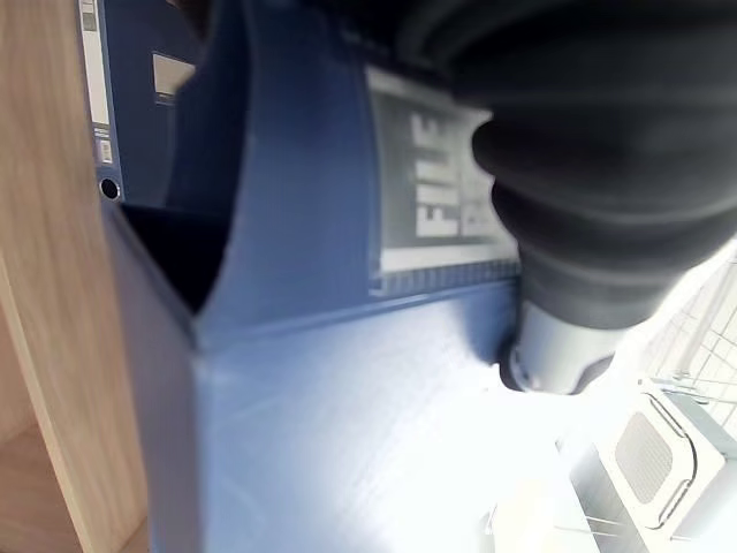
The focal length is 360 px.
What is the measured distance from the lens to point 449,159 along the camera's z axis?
2.83 inches

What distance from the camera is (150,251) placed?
0.075m

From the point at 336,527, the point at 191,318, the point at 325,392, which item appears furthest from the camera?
the point at 336,527

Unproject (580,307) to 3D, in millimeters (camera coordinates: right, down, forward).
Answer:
(40, 2, 72)

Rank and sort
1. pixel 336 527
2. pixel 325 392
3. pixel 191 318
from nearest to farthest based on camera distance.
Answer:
pixel 191 318
pixel 325 392
pixel 336 527

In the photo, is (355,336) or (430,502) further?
(430,502)

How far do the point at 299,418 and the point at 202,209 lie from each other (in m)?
0.051

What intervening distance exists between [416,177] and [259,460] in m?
0.067

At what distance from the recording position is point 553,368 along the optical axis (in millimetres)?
88

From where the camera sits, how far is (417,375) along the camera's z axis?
9.3 centimetres

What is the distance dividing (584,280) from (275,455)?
0.238ft

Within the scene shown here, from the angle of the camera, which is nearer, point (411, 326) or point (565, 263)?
point (565, 263)

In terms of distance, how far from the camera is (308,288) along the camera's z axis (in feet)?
0.230

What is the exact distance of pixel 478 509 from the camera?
0.157 metres

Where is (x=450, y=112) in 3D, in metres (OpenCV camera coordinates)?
(0.014, -0.035, 0.068)

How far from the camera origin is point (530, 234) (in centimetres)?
6.6

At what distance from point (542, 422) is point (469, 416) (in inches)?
2.02

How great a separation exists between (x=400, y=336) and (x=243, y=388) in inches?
1.40

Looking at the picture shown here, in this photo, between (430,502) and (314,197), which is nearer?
(314,197)

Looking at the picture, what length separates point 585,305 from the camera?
0.232 ft

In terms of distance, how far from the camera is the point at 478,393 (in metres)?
0.109

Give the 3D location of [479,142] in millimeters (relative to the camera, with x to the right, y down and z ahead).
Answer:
(18, -28, 64)

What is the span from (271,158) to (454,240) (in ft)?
0.137
